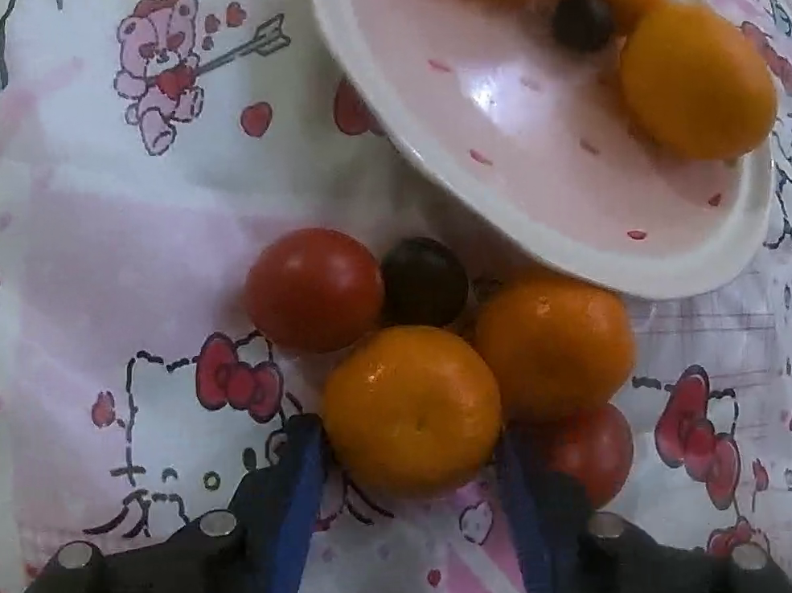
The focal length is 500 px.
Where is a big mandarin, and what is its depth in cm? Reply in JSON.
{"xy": [413, 400], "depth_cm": 10.6}
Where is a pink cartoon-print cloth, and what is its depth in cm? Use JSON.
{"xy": [78, 92], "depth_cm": 10.0}
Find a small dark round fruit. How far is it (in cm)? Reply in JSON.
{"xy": [583, 23], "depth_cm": 15.3}
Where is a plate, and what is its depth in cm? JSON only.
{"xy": [516, 121], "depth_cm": 15.2}
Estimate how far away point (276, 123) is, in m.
0.12
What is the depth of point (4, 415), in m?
0.09
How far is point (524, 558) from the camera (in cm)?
8.2
